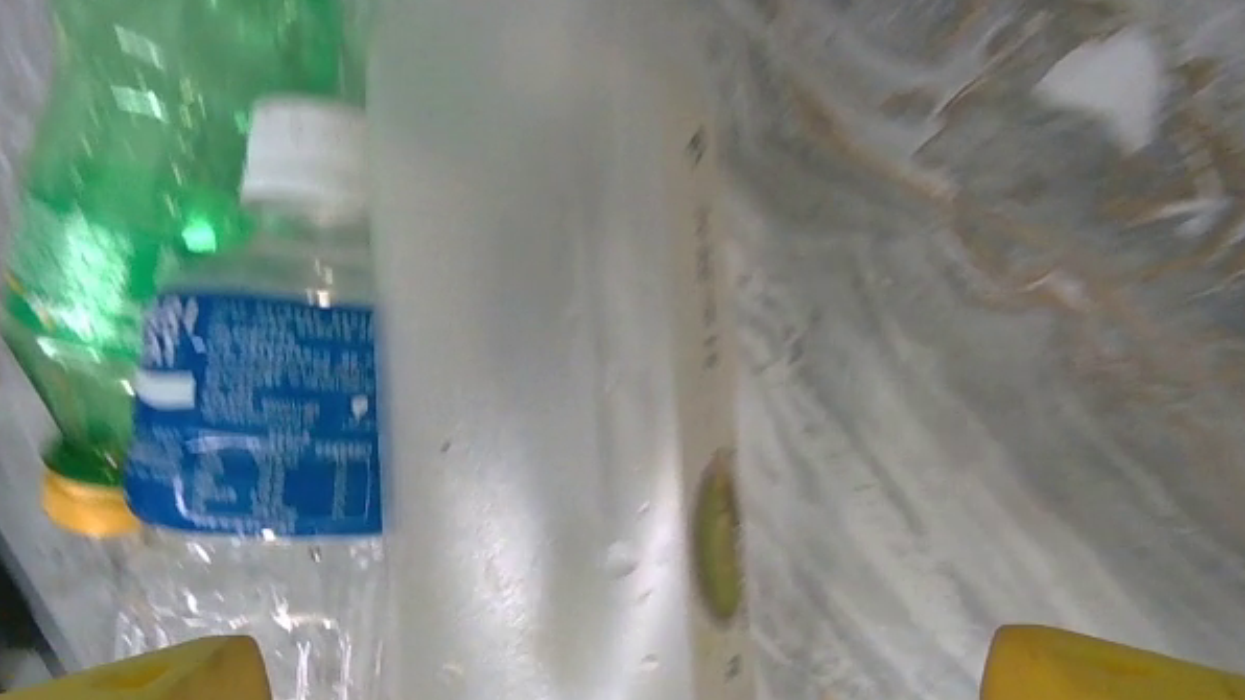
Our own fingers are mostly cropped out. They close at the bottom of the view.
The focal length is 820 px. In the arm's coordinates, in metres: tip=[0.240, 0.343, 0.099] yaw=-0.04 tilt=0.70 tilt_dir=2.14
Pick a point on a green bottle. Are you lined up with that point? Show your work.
Green bottle: pixel (115, 237)
Going straight down, the gripper lands at: (797, 575)
Gap right in the image ≈ -0.134 m
Gap up in the image ≈ 0.076 m
Image right, in the arm's axes = (cos(yaw), sin(yaw)) = (cos(-0.04), sin(-0.04)) = (0.999, -0.040)
Image up, in the arm's axes = (-sin(yaw), cos(yaw)) = (0.040, 0.999)
Move = gap right · image right + gap up · image up = -0.134 · (0.999, -0.040) + 0.076 · (0.040, 0.999) = (-0.131, 0.081) m
Goal = tip + move = (0.240, 0.343) + (-0.131, 0.081) = (0.109, 0.424) m
Length of the move = √((-0.131)² + 0.081²) = 0.154 m
Lined up (within 0.02 m)? 0.154 ≥ 0.02, so no
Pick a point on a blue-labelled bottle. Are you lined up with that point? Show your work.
Blue-labelled bottle: pixel (262, 425)
Going straight down, the gripper lands at: (797, 575)
Gap right in the image ≈ -0.083 m
Gap up in the image ≈ 0.032 m
Image right, in the arm's axes = (cos(yaw), sin(yaw)) = (cos(-0.04), sin(-0.04)) = (0.999, -0.040)
Image up, in the arm's axes = (-sin(yaw), cos(yaw)) = (0.040, 0.999)
Move = gap right · image right + gap up · image up = -0.083 · (0.999, -0.040) + 0.032 · (0.040, 0.999) = (-0.082, 0.035) m
Goal = tip + move = (0.240, 0.343) + (-0.082, 0.035) = (0.158, 0.378) m
Length of the move = √((-0.082)² + 0.035²) = 0.089 m
Lined up (within 0.02 m)? 0.089 ≥ 0.02, so no
